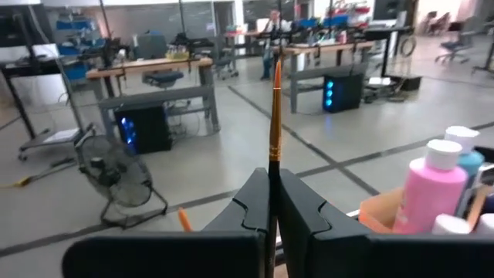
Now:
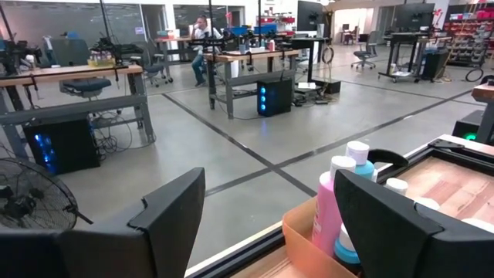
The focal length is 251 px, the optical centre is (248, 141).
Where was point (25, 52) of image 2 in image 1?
[119, 48]
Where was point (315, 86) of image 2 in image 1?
[389, 82]
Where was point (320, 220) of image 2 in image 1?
[407, 211]
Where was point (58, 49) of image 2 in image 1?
[142, 45]
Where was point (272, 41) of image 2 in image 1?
[343, 32]
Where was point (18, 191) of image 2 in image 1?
[109, 164]
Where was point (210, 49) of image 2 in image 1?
[277, 42]
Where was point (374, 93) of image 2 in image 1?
[465, 90]
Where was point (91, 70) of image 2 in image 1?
[168, 62]
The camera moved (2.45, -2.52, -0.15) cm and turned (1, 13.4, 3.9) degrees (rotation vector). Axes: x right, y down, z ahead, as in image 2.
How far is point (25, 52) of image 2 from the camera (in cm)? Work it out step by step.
Match in image 1: (119, 48)
Lens distortion: small
Without the rotation = (119, 48) rotated by (-1, -13.4, -3.9) degrees = (27, 50)
Shift in x = 27 - 25 = 2 px, too small to triangulate
Depth ≈ 248.3 cm
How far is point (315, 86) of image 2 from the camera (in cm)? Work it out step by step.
Match in image 1: (389, 82)
Lens distortion: small
Without the rotation = (389, 82) rotated by (-1, -13.4, -3.9) degrees = (316, 85)
Shift in x = 316 - 315 = 1 px, too small to triangulate
Depth ≈ 392.8 cm
